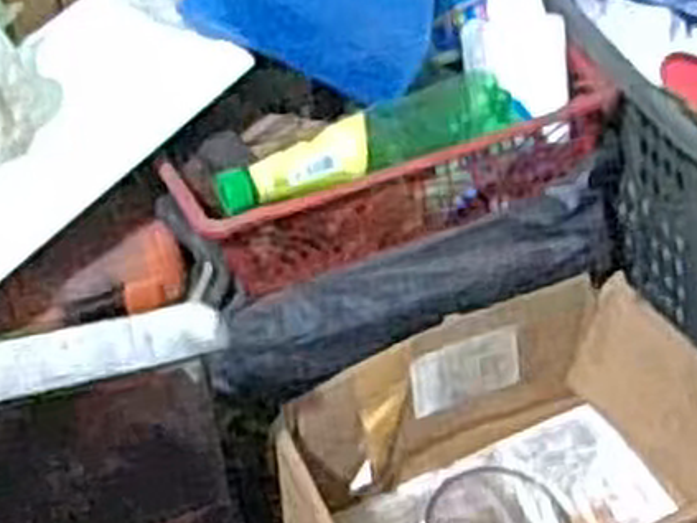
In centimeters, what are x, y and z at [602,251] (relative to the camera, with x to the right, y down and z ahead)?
(19.2, -0.7, 96.6)

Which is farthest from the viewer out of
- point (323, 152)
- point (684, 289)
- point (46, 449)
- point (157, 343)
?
point (684, 289)

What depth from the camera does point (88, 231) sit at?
0.94m

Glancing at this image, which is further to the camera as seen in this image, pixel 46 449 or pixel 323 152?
pixel 323 152

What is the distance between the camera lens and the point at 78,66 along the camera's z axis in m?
0.95

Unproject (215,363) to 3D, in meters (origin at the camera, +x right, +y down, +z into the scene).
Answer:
(-0.097, 0.074, 0.926)

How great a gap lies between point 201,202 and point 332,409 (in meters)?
0.18

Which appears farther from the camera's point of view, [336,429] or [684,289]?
[684,289]

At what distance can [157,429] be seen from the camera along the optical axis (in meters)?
0.80

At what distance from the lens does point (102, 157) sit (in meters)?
0.90

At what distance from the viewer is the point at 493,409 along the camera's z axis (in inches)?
39.45

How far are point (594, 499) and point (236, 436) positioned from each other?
283 millimetres

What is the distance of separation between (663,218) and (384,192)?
0.22 metres

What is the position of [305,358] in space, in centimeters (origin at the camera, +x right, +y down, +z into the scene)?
(-3.1, 7.0, 92.1)

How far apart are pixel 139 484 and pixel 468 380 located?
0.27m

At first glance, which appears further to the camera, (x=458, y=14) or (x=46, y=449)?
(x=458, y=14)

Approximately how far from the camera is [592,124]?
0.97m

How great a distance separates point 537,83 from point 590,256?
0.14m

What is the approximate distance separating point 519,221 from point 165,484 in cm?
32.5

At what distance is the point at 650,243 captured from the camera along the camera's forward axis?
101.7cm

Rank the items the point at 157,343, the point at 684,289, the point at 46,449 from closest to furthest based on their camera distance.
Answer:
the point at 157,343, the point at 46,449, the point at 684,289

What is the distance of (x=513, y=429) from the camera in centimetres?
102.0

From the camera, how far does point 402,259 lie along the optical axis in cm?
92.7
